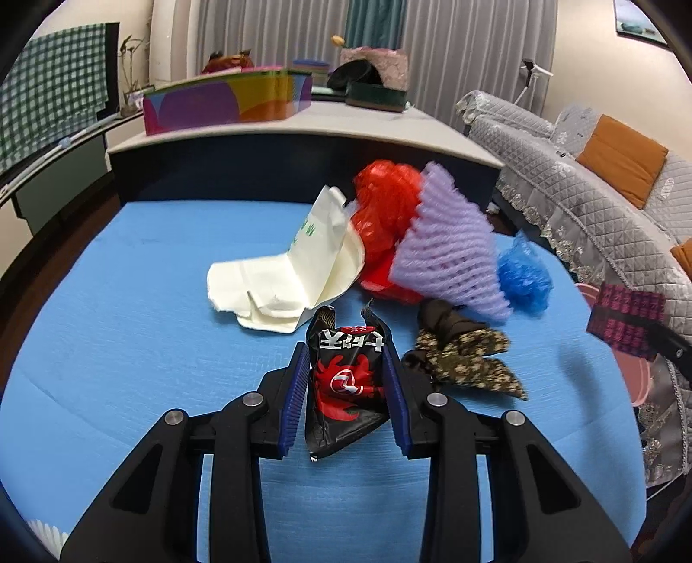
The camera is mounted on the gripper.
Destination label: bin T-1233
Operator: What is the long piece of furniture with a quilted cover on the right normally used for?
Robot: It is normally used for sitting or lounging on.
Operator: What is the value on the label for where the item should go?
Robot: T-1233
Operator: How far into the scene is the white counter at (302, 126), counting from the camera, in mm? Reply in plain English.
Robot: That's 279 mm.
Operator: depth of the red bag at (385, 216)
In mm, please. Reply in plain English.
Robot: The red bag at (385, 216) sits about 191 mm away.
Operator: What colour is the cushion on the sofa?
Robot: Brownish orange
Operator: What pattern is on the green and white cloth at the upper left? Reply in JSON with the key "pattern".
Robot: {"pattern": "checked"}
